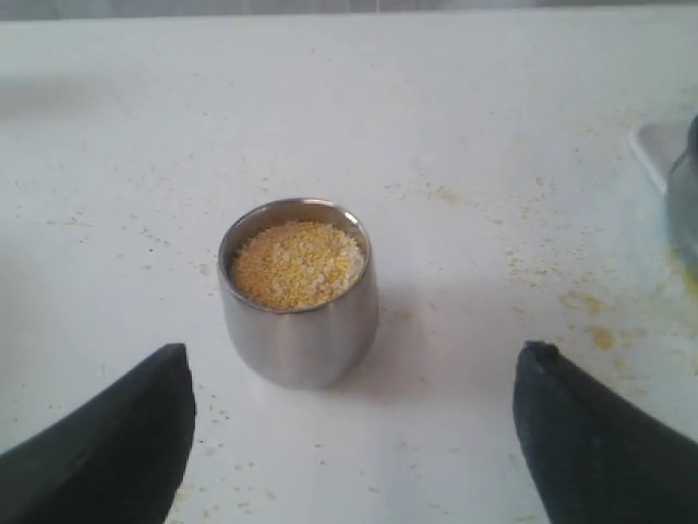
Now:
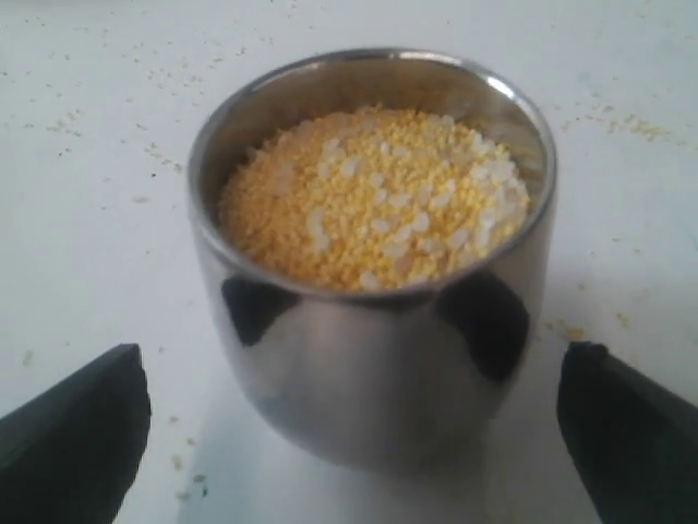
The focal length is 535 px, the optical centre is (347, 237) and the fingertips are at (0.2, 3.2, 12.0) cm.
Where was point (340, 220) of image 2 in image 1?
[286, 280]
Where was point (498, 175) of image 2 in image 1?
[351, 253]
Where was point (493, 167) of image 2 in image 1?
[349, 250]
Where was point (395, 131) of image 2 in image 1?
[305, 235]
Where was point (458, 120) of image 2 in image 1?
[334, 226]
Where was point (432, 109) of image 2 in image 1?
[321, 221]
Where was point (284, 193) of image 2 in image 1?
[259, 271]
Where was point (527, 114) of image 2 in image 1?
[359, 228]
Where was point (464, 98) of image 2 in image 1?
[335, 217]
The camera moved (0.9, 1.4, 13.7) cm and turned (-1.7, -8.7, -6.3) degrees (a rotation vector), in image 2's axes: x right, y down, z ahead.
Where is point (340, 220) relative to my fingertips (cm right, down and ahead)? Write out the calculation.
In image 1: (286, 280)
Lens distortion: small
With the camera's turn undone = (286, 280) rotated by (1.7, 8.7, 6.3) degrees = (364, 261)
Disparity in y = 261 - 220 = 41 px
Pixels from centre = 261 - 237 = 24 px
Depth = (focal length × move down - pixels from centre × move ahead) / disparity = (535 × 1.4 - 24 × 13.7) / 41 = (749 - 328.8) / 41 = 420.2 / 41 = 10.2 cm
Right of the camera = (x - centre x) × depth / focal length = (340 - 347) × 10.2 / 535 = -0.1 cm
Down from the camera = (y - centre y) × depth / focal length = (220 - 237) × 10.2 / 535 = -0.3 cm
Offset = (right, down, depth) - fingertips = (-0.1, -0.3, 10.2) - (0.2, 3.2, 12.0) = (-0.3, -3.5, -1.8) cm
Between the fingers? no
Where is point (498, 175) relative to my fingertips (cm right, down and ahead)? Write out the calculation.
In image 1: (351, 253)
Lens distortion: small
With the camera's turn undone = (351, 253) rotated by (1.7, 8.7, 6.3) degrees = (432, 242)
Disparity in y = 242 - 175 = 67 px
Pixels from centre = 242 - 237 = 5 px
Depth = (focal length × move down - pixels from centre × move ahead) / disparity = (535 × 1.4 - 5 × 13.7) / 67 = (749 - 68.5) / 67 = 680.5 / 67 = 10.2 cm
Right of the camera = (x - centre x) × depth / focal length = (498 - 347) × 10.2 / 535 = 2.9 cm
Down from the camera = (y - centre y) × depth / focal length = (175 - 237) × 10.2 / 535 = -1.2 cm
Offset = (right, down, depth) - fingertips = (2.9, -1.2, 10.2) - (0.2, 3.2, 12.0) = (2.7, -4.4, -1.8) cm
Between the fingers? no
